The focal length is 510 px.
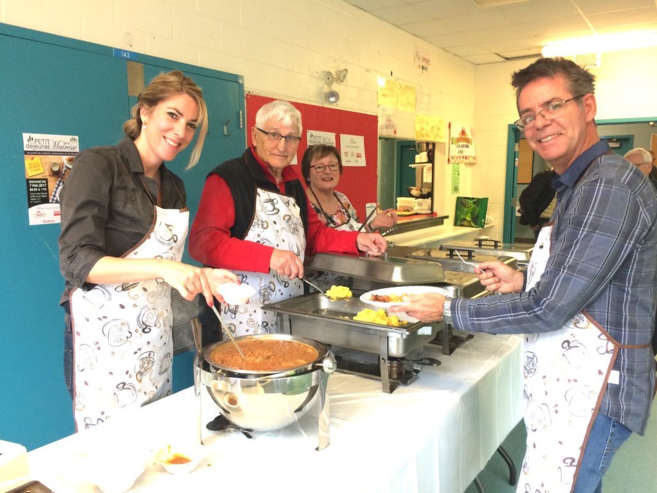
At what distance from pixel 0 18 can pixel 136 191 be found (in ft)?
3.59

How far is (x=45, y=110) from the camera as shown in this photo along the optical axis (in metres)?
2.19

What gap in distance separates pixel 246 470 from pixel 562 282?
33.9 inches

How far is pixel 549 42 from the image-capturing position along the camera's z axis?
17.1 ft

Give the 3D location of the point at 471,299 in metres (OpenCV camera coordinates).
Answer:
(0.41, 0.15, 1.46)

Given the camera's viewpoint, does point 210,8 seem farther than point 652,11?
No

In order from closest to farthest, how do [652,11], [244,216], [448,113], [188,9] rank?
[244,216]
[188,9]
[652,11]
[448,113]

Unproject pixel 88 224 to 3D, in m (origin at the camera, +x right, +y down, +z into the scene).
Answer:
(-0.67, -0.06, 1.42)

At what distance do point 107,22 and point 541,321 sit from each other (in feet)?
7.47

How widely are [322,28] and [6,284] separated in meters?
2.71

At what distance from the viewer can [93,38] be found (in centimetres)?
234

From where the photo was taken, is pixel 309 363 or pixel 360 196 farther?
pixel 360 196

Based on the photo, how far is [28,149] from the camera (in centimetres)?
214

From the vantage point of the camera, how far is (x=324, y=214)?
2.80m

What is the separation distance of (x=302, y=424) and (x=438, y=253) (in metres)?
1.44

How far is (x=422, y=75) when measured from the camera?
5.14 meters

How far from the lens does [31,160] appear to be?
7.07ft

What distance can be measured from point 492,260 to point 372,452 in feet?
4.81

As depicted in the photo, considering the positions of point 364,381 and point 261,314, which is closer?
point 364,381

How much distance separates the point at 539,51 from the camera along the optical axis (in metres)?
5.57

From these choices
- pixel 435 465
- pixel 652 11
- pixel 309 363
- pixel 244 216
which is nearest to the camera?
pixel 309 363

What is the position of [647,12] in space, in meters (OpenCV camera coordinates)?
(2.67, -1.95, 4.26)

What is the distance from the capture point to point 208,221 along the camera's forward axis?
6.46 feet
